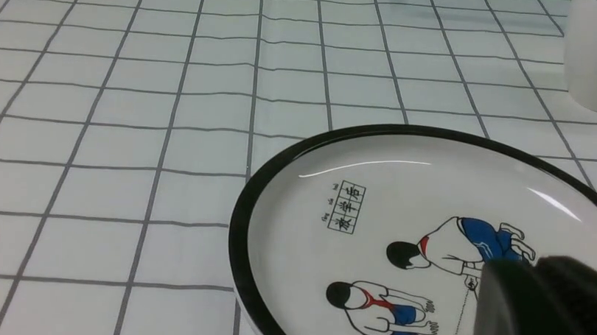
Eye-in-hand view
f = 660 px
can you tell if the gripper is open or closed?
no, not enough of it shows

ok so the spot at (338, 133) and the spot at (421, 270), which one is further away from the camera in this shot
spot at (338, 133)

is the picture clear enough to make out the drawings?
yes, the drawn figures are easy to make out, though the dark shape in the bottom right corner is blurry.

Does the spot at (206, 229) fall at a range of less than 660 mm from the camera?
Yes.

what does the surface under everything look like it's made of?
white tiles, or a tile-patterned covering

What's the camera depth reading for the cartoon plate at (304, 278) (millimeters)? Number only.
289

